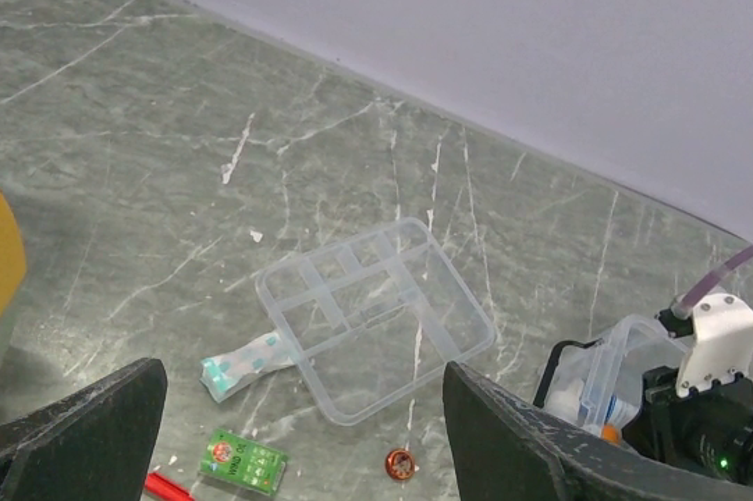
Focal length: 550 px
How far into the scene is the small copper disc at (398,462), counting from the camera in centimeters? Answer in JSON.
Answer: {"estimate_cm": 46.8}
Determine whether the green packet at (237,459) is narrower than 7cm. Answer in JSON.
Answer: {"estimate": true}
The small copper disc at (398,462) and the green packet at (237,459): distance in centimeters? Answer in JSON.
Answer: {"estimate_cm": 14.3}
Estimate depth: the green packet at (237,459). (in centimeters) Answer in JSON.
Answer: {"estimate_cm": 41.0}
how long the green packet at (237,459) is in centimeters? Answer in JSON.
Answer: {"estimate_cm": 6.1}
